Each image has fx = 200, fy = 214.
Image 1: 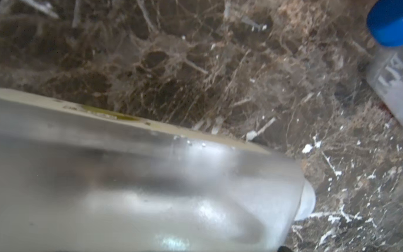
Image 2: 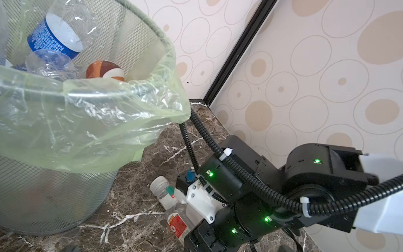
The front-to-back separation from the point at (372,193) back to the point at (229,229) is 0.091m.
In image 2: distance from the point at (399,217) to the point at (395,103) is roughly 0.462m
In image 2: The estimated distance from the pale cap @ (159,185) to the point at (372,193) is 0.334m.
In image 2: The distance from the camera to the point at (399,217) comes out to 0.187m.
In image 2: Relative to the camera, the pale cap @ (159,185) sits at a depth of 0.408m.
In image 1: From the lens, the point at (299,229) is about 0.208m away.
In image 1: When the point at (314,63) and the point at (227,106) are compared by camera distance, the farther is the point at (314,63).
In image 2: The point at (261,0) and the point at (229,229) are 0.682m apart.
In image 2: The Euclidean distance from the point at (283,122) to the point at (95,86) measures 0.672m.
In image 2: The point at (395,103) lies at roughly 0.534m from the camera.
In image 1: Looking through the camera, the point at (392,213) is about 0.279m away.
